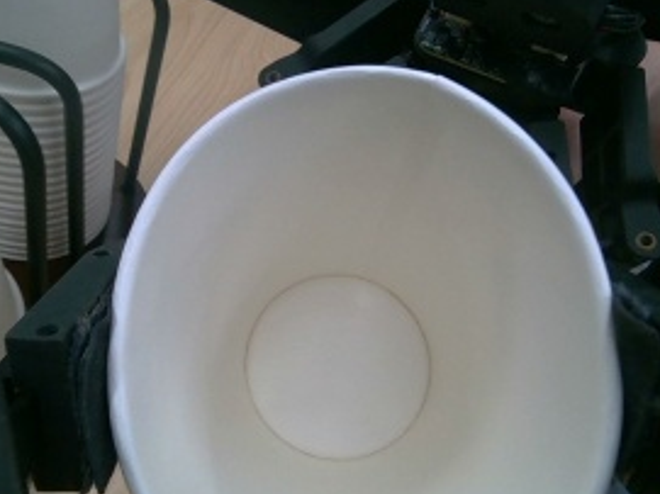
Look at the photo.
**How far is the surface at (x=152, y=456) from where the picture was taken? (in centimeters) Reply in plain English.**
The estimated depth of the surface at (x=152, y=456) from the camera is 7.1 centimeters.

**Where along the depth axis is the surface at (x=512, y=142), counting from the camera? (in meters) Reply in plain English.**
Along the camera's viewing axis, the surface at (x=512, y=142) is 0.080 meters out.

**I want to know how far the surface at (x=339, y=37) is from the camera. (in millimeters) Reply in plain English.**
The distance between the lens and the surface at (x=339, y=37) is 174 millimeters.

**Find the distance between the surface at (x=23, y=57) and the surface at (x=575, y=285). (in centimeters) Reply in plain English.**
The real-world distance between the surface at (x=23, y=57) and the surface at (x=575, y=285) is approximately 15.9 centimeters.

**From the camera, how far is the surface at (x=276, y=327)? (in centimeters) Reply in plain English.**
In camera coordinates, the surface at (x=276, y=327) has a depth of 12.0 centimeters.

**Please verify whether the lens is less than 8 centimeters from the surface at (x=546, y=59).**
no

